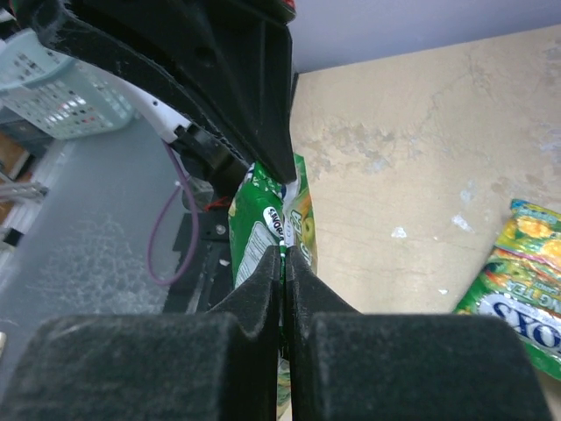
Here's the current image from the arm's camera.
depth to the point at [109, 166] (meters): 0.692
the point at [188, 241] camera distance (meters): 0.518
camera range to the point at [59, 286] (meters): 0.567
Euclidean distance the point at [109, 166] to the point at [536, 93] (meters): 0.734
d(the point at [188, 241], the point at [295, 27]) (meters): 0.416
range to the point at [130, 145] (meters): 0.702
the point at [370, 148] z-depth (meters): 0.499
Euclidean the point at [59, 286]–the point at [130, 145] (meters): 0.301
